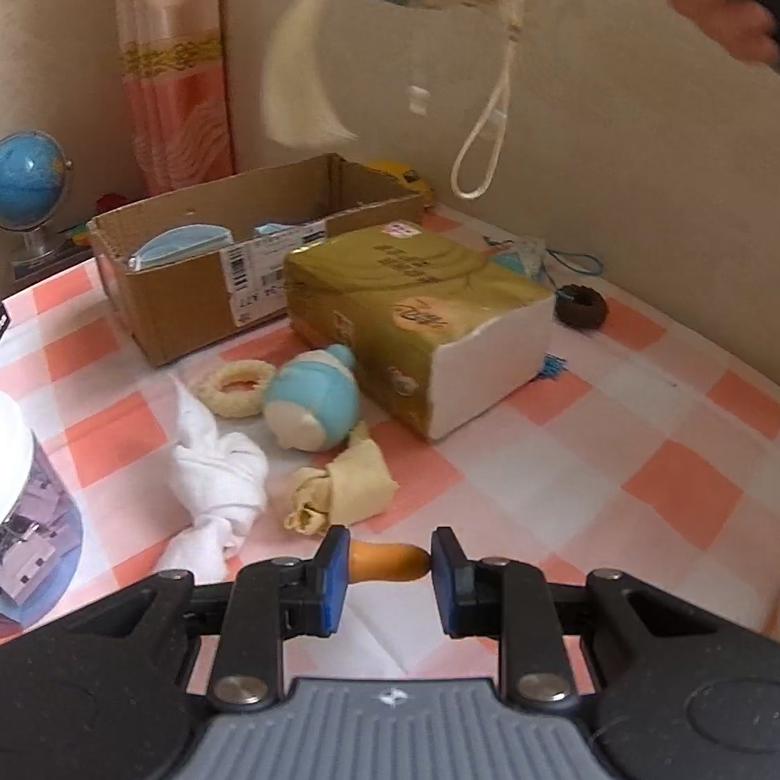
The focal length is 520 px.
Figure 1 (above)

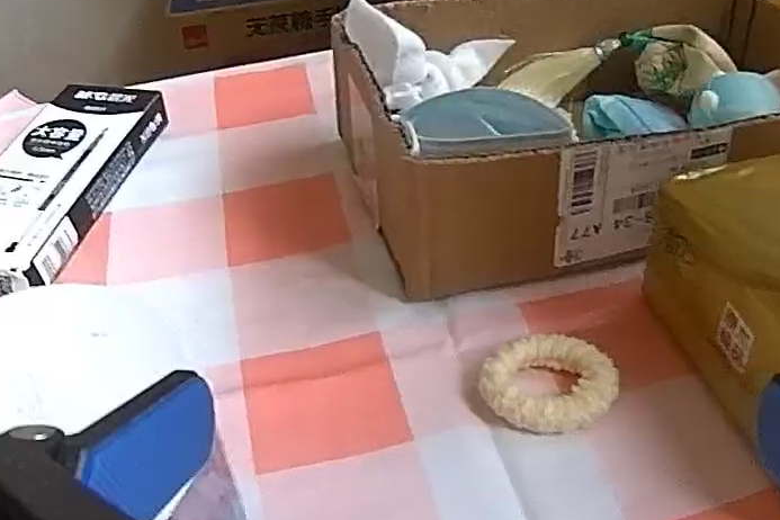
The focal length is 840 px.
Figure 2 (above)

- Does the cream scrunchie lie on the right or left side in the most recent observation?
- right
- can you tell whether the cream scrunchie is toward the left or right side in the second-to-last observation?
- left
